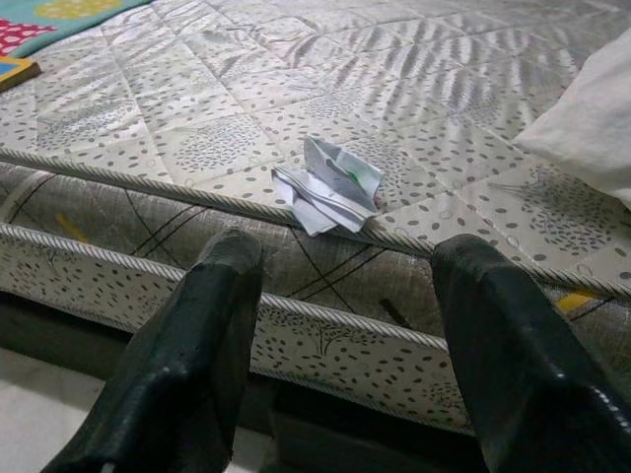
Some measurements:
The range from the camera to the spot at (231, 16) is 719 mm.
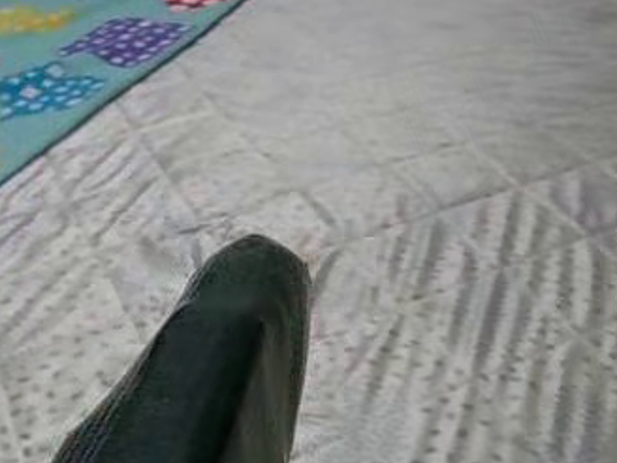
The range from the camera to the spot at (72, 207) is 802 mm.
